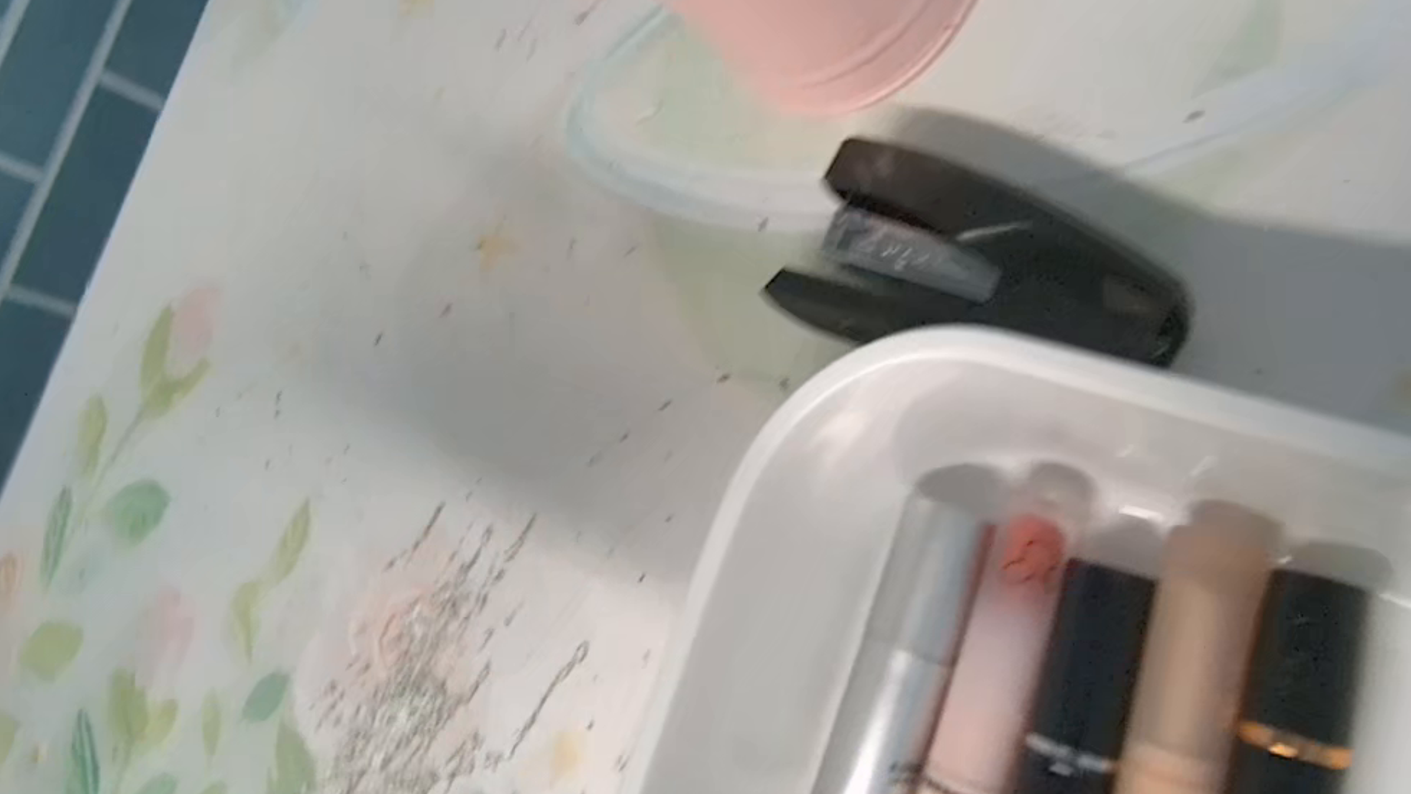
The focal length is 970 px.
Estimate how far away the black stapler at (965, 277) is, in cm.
24.7
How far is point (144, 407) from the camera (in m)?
0.455
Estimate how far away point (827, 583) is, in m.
0.229
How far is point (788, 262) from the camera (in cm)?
29.6
